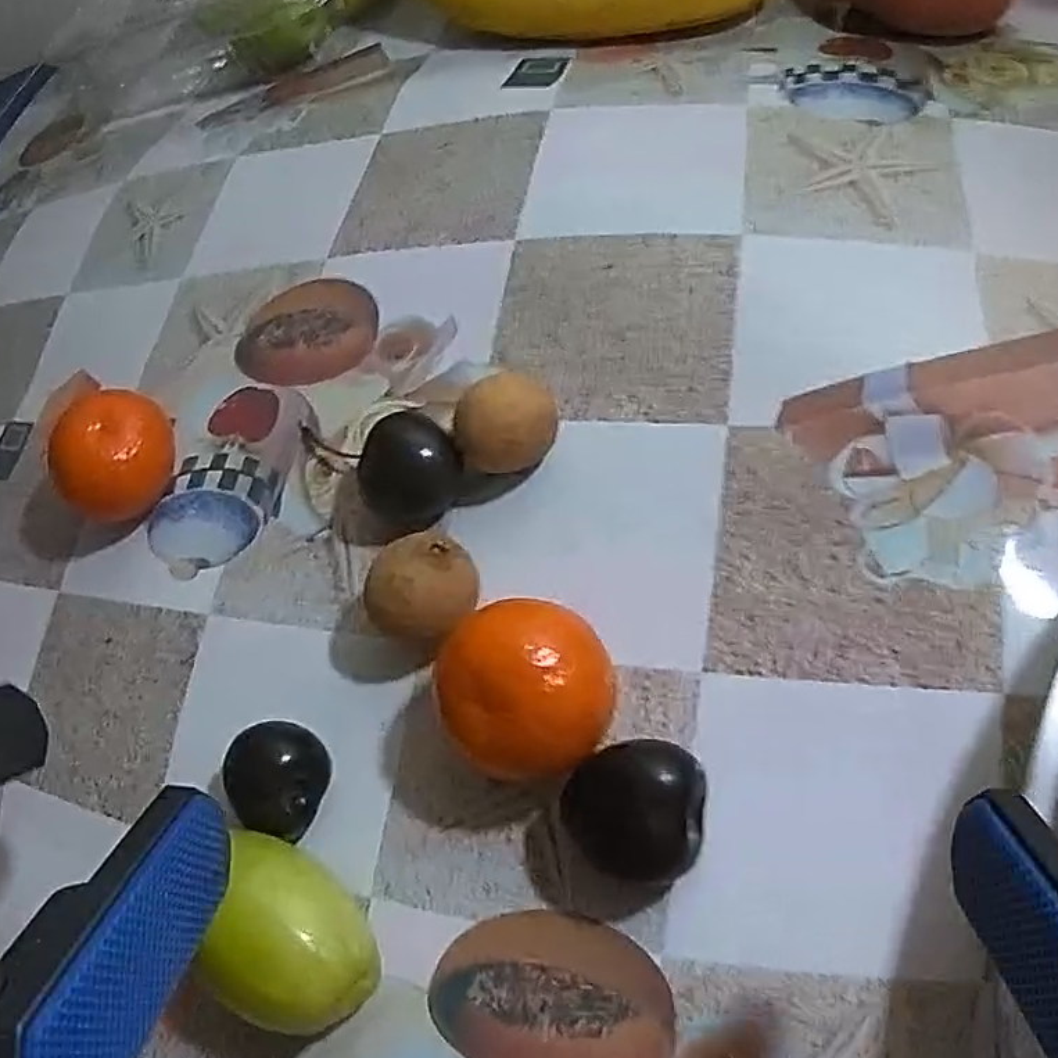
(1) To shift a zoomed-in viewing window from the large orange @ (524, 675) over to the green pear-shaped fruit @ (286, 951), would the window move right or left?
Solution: Left.
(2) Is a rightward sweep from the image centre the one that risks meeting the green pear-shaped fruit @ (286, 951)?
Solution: No.
